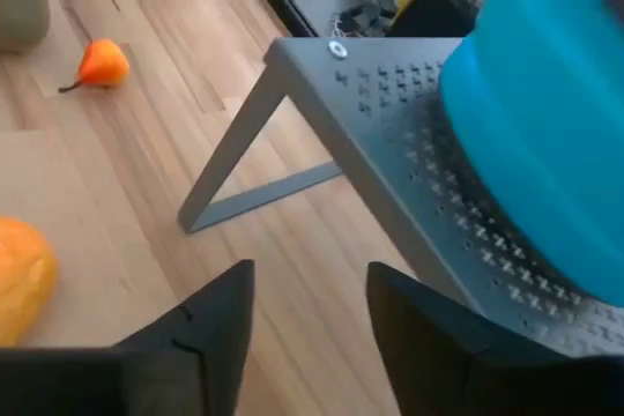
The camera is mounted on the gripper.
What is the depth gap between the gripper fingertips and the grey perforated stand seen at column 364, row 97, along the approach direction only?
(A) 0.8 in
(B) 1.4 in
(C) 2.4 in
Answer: C
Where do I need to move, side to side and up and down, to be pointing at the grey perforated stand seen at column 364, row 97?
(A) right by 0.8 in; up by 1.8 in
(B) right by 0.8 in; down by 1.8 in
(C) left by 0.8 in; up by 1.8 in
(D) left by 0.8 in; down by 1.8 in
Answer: A
